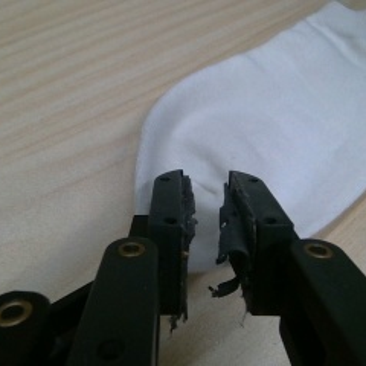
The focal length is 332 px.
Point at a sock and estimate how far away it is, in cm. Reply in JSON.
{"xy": [298, 115], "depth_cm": 14.8}
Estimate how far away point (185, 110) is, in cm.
12.4
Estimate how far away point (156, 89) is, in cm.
14.2
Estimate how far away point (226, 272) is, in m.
0.103
